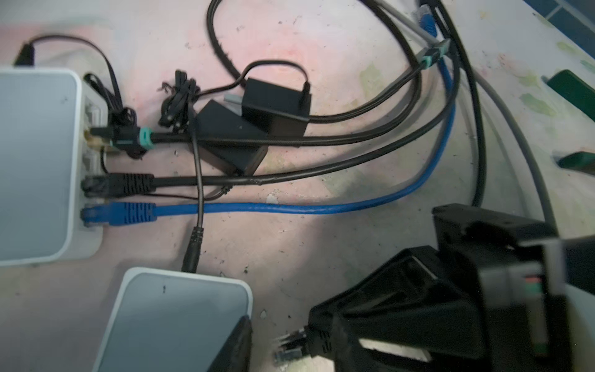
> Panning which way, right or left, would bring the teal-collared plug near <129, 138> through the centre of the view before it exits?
Left
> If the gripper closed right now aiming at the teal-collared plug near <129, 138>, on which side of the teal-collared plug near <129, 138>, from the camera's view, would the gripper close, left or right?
Right
